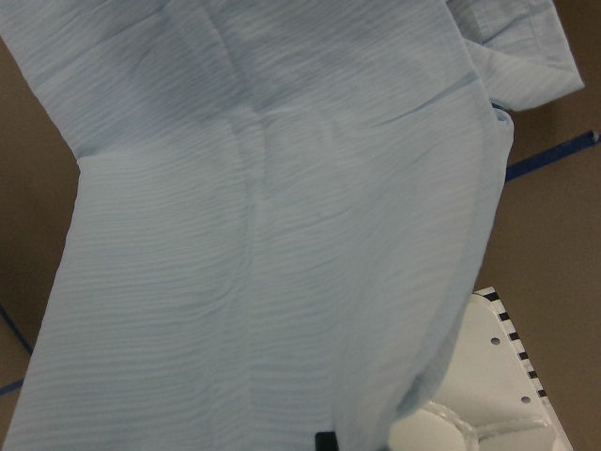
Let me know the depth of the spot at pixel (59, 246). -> Approximately 449mm.
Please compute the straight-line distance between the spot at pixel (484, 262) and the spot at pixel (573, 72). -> Approximately 141mm.
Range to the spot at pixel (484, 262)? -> Approximately 331mm.
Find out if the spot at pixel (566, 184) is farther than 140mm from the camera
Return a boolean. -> True
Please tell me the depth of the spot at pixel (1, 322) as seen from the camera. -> Approximately 516mm.
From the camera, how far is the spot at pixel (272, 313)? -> Approximately 276mm.
